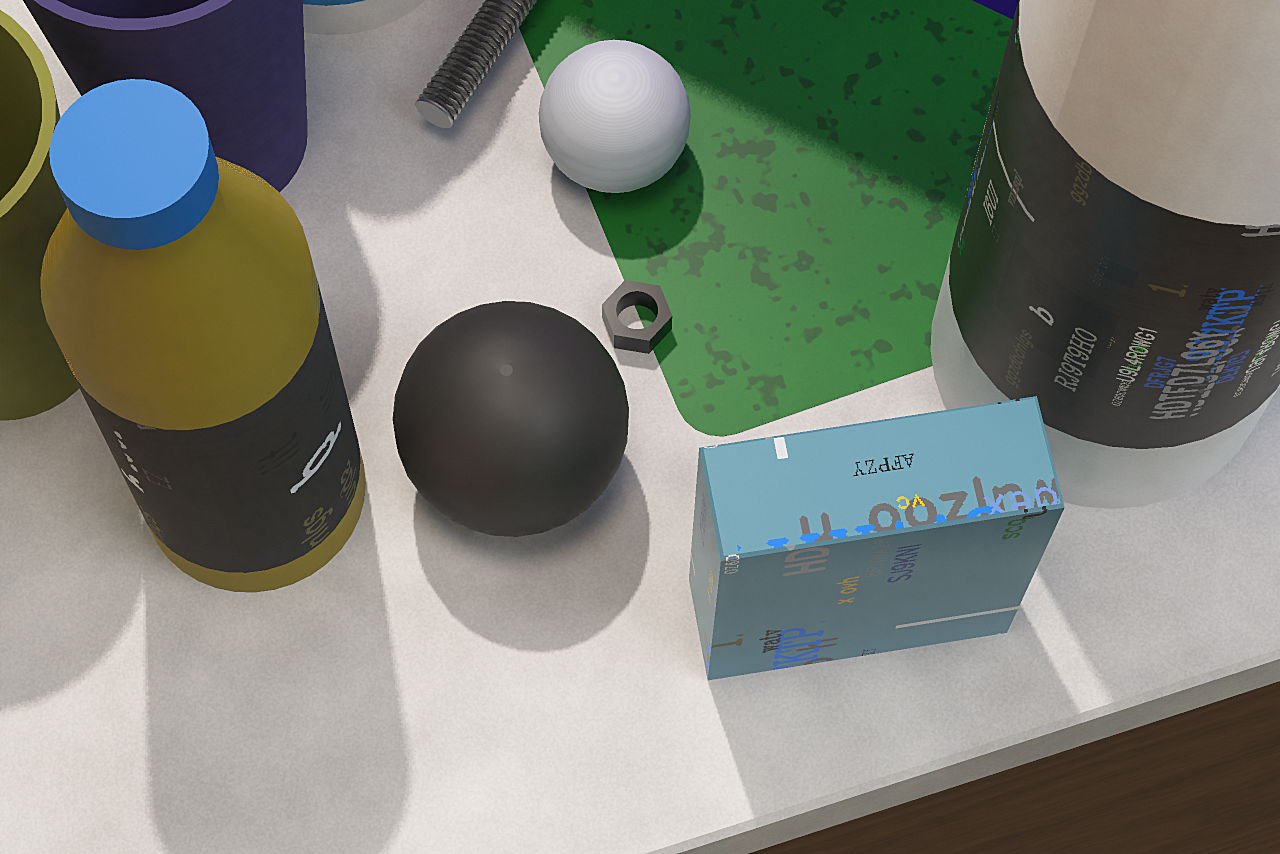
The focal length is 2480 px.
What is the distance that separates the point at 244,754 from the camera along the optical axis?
1.980 ft

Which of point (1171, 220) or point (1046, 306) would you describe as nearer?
point (1171, 220)

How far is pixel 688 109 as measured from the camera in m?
0.646

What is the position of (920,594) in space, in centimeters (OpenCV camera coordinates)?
(6.5, 3.9, 57.6)

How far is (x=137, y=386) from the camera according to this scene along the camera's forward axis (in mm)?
506

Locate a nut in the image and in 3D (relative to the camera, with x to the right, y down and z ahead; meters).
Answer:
(640, 298), at (0.000, -0.034, 0.647)

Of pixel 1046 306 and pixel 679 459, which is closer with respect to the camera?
pixel 1046 306

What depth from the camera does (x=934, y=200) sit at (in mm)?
664

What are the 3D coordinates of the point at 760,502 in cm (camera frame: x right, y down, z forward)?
(2.6, 1.6, 53.5)

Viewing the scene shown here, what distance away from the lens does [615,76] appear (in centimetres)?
63.2

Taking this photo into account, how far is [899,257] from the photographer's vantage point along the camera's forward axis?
0.657 m

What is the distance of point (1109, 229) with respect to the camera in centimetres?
50.6

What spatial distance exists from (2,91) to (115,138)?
0.412 feet

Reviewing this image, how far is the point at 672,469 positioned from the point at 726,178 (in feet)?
0.280

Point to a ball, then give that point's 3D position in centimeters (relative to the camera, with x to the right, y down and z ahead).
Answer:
[614,116], at (-0.6, -7.9, 63.0)

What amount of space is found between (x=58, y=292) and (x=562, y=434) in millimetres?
130

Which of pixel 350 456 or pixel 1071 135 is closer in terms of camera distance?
pixel 1071 135

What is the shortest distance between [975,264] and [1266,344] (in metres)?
0.069

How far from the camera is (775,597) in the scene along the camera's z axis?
56.0 cm
